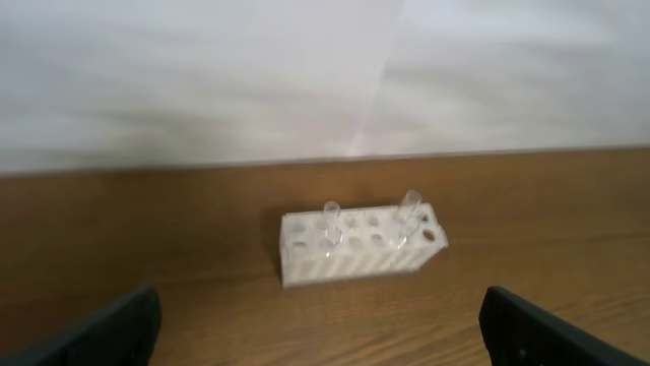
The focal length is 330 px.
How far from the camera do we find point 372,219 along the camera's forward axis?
0.375 m

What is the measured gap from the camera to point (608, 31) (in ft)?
1.286

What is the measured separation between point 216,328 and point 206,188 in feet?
0.624

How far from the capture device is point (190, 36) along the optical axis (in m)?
0.319

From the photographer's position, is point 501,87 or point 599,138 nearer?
point 501,87

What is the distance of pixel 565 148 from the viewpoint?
2.030ft

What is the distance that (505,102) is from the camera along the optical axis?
47.9cm

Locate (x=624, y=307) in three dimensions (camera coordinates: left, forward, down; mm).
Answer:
(-429, 458, 173)

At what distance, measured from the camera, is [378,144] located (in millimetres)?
517

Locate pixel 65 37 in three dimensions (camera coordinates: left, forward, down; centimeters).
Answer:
(22.9, 29.6, -13.3)

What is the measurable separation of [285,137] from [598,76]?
0.447 m

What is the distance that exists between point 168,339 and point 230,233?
0.456 feet

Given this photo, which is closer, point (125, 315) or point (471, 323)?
point (125, 315)

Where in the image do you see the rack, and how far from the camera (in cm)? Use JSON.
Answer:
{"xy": [362, 253], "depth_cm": 36.5}

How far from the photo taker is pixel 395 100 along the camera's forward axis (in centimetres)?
44.3

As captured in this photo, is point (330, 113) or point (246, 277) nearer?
point (246, 277)

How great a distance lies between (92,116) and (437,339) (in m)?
0.487

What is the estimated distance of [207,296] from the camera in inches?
15.34
